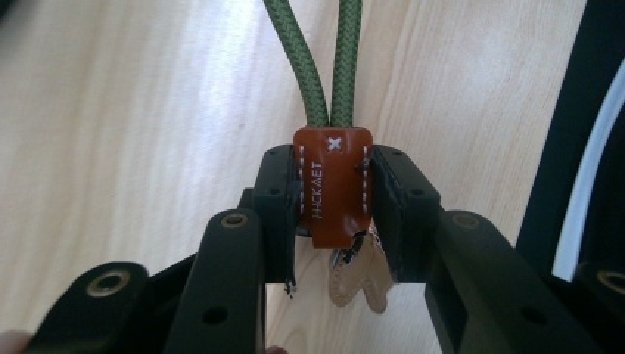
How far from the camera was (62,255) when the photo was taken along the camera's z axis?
155mm

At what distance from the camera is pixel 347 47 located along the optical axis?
0.100 m

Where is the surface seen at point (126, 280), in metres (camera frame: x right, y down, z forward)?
(-0.035, 0.019, 0.060)

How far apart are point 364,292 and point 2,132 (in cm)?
19.2

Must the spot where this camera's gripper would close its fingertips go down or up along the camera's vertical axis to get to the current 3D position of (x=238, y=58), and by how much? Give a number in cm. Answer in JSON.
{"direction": "up", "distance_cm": 5.4}

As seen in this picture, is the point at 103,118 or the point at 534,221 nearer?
the point at 103,118

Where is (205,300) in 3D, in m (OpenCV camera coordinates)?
(-0.018, 0.021, 0.055)

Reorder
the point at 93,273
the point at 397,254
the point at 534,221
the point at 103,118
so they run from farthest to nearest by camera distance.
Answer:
the point at 534,221 → the point at 103,118 → the point at 397,254 → the point at 93,273

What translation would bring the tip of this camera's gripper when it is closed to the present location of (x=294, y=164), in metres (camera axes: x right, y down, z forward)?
(-0.011, 0.001, -0.005)

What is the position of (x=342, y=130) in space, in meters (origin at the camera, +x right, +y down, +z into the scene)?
(0.009, -0.014, 0.099)

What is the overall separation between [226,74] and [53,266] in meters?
0.126

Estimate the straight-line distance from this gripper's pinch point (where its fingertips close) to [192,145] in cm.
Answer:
8.1

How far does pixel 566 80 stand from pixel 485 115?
4.9 centimetres

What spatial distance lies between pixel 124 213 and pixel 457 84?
0.179m

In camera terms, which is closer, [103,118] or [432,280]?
[432,280]

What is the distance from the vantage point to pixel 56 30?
0.492 ft

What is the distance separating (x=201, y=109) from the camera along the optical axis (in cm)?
15.6

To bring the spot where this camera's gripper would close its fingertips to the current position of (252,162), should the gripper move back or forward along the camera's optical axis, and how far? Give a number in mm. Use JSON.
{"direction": "forward", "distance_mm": 51}

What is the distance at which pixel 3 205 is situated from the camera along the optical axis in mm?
152

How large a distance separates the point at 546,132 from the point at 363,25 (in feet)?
0.366

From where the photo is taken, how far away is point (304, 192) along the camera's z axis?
0.335 feet

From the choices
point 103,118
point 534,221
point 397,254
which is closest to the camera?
point 397,254

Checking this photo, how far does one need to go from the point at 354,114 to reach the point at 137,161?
0.109 metres

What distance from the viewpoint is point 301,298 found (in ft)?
0.536

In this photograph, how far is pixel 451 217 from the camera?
0.079m

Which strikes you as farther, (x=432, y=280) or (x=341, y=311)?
(x=341, y=311)

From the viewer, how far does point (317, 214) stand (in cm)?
10.3
